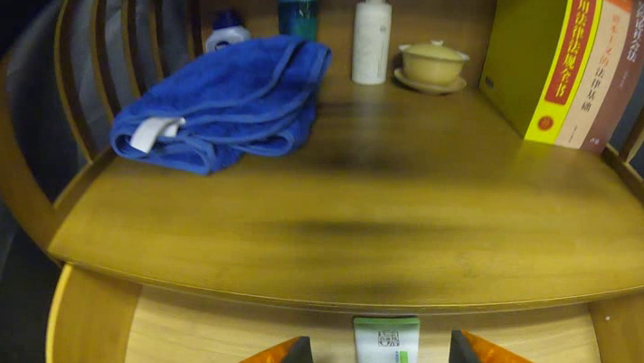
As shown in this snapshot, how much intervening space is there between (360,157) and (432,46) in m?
0.194

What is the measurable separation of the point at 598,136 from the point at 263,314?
1.343ft

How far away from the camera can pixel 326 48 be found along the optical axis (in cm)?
25.9

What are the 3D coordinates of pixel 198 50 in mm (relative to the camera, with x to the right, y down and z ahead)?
(-197, -233, 380)

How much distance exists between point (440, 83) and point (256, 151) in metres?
0.230

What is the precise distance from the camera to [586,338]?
0.541ft

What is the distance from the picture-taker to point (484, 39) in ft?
1.053

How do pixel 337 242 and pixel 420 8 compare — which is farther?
pixel 420 8

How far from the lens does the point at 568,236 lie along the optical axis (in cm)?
14.3

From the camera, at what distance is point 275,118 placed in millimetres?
208

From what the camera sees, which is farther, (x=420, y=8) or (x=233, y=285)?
(x=420, y=8)

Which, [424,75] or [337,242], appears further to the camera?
[424,75]

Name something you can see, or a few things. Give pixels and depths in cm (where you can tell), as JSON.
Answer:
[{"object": "white pump bottle", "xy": [371, 29], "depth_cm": 31.0}, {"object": "teal cup", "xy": [298, 6]}, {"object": "worktop", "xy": [374, 224], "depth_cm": 16.6}, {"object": "small white bottle", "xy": [226, 33], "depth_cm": 32.9}, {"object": "drawer", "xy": [85, 341]}, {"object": "blue towel", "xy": [225, 104], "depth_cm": 20.4}]

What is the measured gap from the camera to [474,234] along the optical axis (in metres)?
0.153

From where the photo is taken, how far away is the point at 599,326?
0.528 ft

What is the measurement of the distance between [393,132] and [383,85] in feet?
0.459

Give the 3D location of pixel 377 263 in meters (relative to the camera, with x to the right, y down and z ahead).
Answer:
(0.028, 0.048, 0.143)

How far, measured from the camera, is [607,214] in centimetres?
15.5
